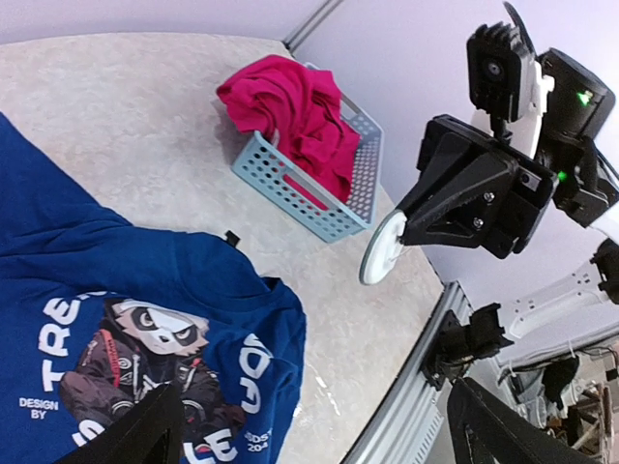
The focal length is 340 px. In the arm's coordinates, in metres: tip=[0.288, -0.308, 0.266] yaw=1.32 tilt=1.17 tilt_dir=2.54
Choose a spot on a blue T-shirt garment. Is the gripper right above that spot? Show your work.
Blue T-shirt garment: at (119, 309)
Spot straight below the gripper: (133, 406)
Gap right in the image: about -0.037 m
Gap up in the image: about 0.074 m
Image right, in the arm's axes = (cos(yaw), sin(yaw)) = (cos(1.32), sin(1.32)) = (0.248, 0.969)
Image up, in the arm's axes = (-sin(yaw), cos(yaw)) = (-0.969, 0.248)
Move = gap right * image right + gap up * image up = -0.037 * (0.248, 0.969) + 0.074 * (-0.969, 0.248) = (-0.081, -0.018) m
New position = tip + move = (0.288, -0.308) + (-0.081, -0.018) = (0.207, -0.326) m
Distance to move = sqrt((-0.081)^2 + (-0.018)^2) = 0.083 m
Lined up (within 0.02 m)? 0.083 >= 0.02, so no
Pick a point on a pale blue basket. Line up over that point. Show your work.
Pale blue basket: at (261, 164)
Spot straight below the gripper: (133, 406)
Gap right in the image: about 0.080 m
Gap up in the image: about 0.308 m
Image right, in the arm's axes = (cos(yaw), sin(yaw)) = (cos(1.32), sin(1.32)) = (0.248, 0.969)
Image up, in the arm's axes = (-sin(yaw), cos(yaw)) = (-0.969, 0.248)
Move = gap right * image right + gap up * image up = 0.080 * (0.248, 0.969) + 0.308 * (-0.969, 0.248) = (-0.279, 0.154) m
New position = tip + move = (0.288, -0.308) + (-0.279, 0.154) = (0.009, -0.154) m
Distance to move = sqrt((-0.279)^2 + 0.154^2) = 0.319 m
Already lined up (within 0.02 m)? 0.319 >= 0.02, so no
